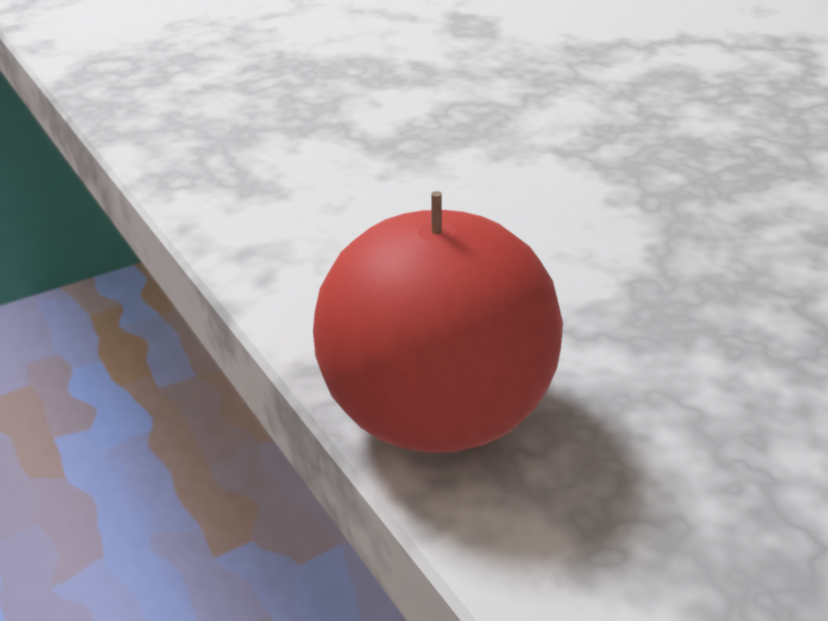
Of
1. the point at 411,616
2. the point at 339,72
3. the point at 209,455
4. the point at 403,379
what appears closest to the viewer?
the point at 403,379

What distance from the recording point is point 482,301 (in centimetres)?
22.9

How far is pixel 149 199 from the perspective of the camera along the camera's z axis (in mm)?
374

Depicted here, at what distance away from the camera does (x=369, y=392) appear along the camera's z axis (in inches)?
9.26

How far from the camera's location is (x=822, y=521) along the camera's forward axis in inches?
9.50

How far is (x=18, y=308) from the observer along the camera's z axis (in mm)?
1629

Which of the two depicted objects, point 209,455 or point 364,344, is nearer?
point 364,344

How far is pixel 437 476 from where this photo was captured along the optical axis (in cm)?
25.6

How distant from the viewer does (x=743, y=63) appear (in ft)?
1.53

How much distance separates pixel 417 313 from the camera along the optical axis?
228 millimetres

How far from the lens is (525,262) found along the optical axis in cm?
24.2

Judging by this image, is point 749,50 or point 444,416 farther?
point 749,50

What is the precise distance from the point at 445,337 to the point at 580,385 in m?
0.07

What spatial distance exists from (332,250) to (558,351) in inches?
4.64

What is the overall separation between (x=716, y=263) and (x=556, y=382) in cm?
8.3

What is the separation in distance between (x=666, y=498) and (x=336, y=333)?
8.9 centimetres

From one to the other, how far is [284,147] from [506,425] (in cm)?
20.1

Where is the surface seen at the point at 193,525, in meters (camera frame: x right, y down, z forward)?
(-0.267, 0.261, 1.246)

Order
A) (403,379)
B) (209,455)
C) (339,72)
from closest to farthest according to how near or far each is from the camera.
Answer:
(403,379)
(339,72)
(209,455)

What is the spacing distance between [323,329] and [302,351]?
0.06m

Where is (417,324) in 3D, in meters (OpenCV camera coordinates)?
(0.001, 0.003, 0.227)

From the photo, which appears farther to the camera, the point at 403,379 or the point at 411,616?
the point at 411,616

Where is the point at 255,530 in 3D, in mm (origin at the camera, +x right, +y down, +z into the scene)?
(-191, 264, 1238)
